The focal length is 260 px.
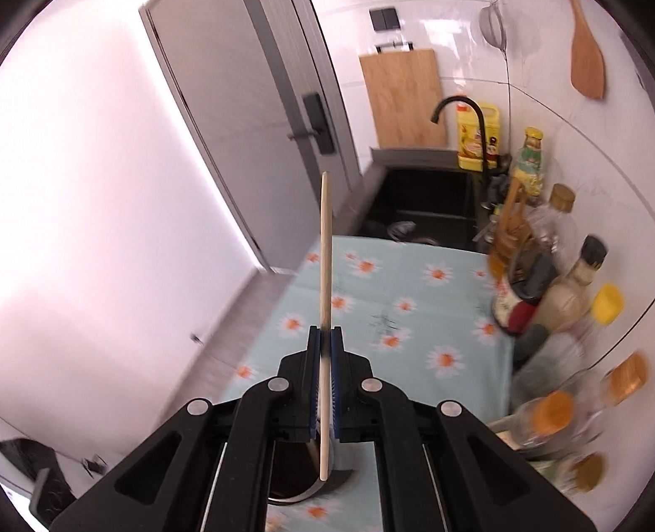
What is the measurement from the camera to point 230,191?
1.448 m

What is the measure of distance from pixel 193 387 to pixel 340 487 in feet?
5.049

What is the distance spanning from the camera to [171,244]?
4.237 ft

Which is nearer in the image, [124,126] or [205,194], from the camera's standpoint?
[124,126]

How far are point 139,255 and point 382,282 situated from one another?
128.3 centimetres

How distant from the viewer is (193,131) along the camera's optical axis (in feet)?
3.856

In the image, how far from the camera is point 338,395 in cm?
7.6

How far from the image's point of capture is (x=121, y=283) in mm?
1030

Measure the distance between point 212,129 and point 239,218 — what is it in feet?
2.116

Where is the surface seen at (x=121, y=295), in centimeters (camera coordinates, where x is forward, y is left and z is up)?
(103.7, 109.9, -14.6)

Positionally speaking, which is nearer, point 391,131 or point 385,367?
point 385,367

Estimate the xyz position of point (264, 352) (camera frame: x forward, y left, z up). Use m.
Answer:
(0.456, 0.119, -0.163)

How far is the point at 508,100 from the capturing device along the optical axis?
0.539 meters

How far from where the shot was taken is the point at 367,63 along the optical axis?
64.8cm

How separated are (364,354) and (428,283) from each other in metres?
0.187

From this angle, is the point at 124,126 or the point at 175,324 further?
the point at 175,324

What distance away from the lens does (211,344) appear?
5.294ft
